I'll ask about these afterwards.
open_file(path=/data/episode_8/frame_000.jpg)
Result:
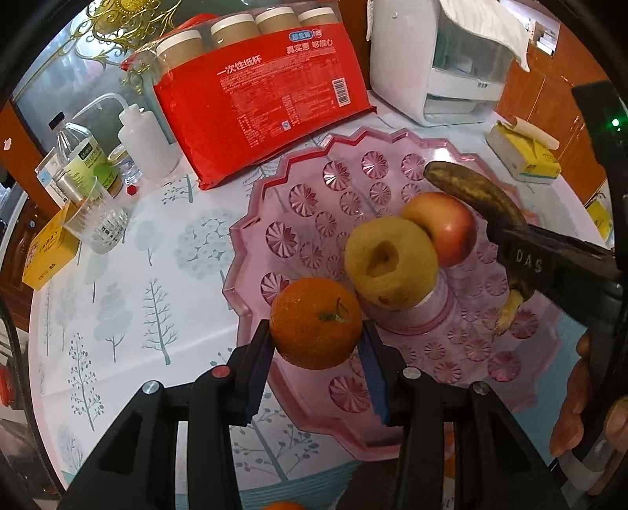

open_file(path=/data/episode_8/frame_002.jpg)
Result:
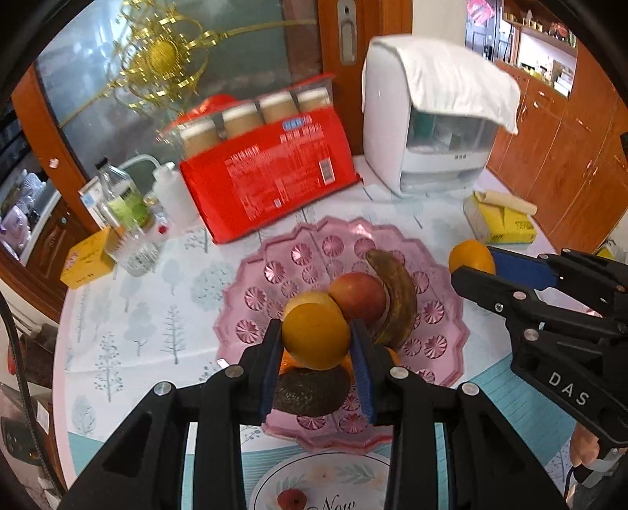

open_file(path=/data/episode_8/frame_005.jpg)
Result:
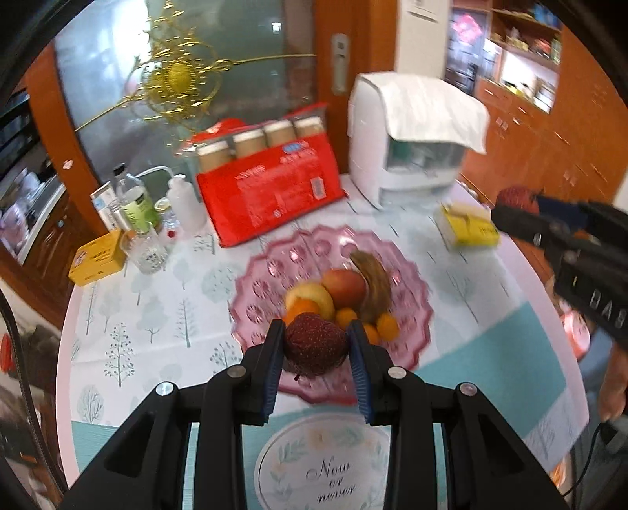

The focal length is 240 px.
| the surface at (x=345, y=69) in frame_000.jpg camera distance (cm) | 25.0 |
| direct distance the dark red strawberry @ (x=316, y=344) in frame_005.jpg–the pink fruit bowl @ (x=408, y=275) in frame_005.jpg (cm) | 28.2 |
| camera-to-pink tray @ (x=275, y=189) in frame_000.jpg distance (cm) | 18.5 |
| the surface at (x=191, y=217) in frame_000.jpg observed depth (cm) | 25.8 |
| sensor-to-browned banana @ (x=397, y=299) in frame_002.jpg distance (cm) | 26.0 |
